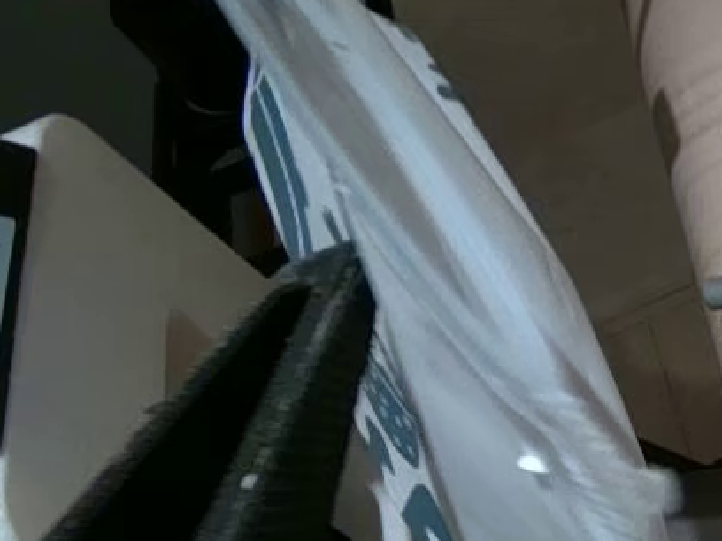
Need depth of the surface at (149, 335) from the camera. 13.1 inches
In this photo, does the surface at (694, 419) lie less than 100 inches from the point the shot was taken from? yep
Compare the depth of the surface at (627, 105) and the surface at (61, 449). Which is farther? the surface at (627, 105)
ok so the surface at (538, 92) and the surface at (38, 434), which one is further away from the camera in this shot the surface at (538, 92)
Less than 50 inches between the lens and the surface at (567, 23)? nope
